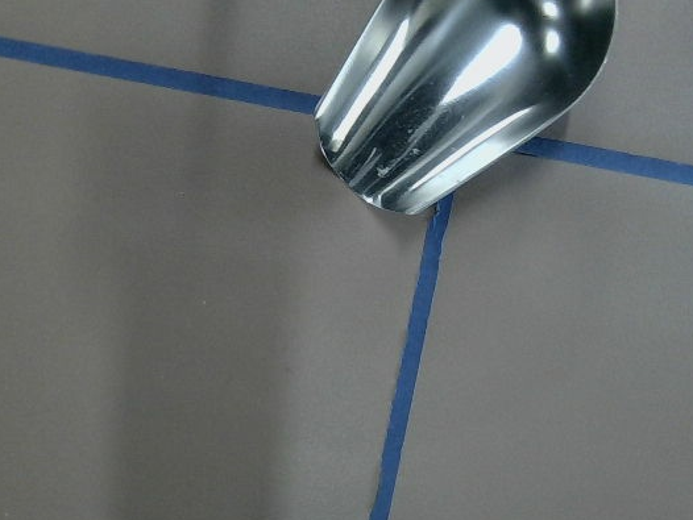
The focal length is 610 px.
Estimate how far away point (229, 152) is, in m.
0.32
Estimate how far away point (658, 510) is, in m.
0.33
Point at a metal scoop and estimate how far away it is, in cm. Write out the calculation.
Location: (486, 40)
Edge pixels: (380, 6), (551, 120)
Span in the image = √((551 − 380)² + (120 − 6)²) = 206 px
Real span ≈ 9.5 cm
Depth = focal length × real span / span in the image = 610 × 9.5 / 206 = 28.1 cm
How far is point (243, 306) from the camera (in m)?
0.32
